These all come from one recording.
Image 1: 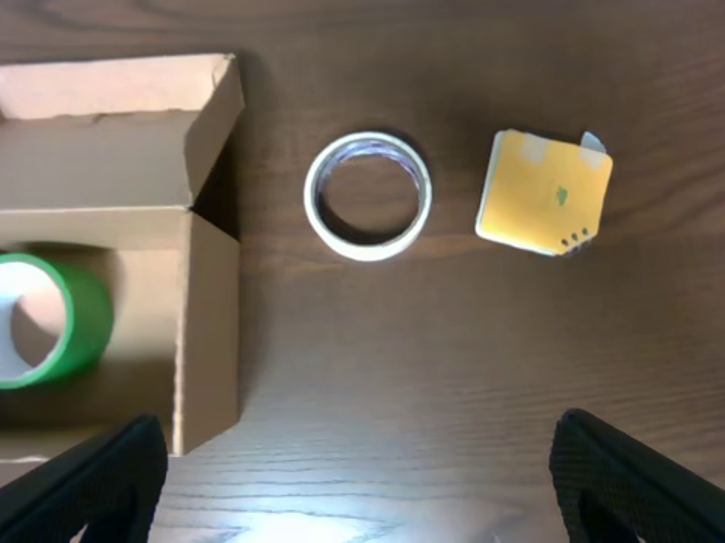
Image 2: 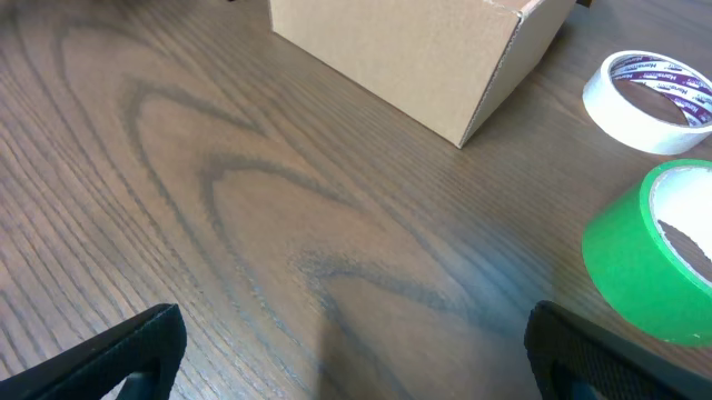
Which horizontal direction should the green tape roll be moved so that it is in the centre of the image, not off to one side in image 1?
Right.
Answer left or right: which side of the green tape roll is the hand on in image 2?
Left.
